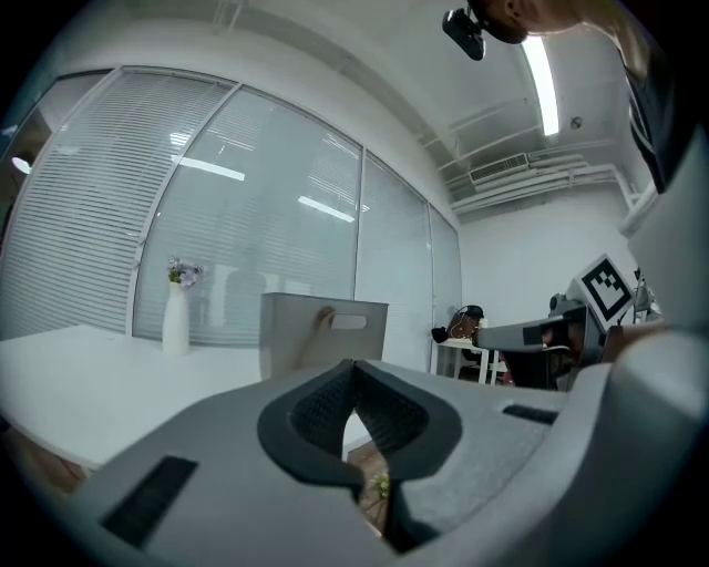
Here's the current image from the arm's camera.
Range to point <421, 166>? 2.01 m
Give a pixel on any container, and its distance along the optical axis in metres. <321, 331>, 0.26 m
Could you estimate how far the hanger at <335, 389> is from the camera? not in the image
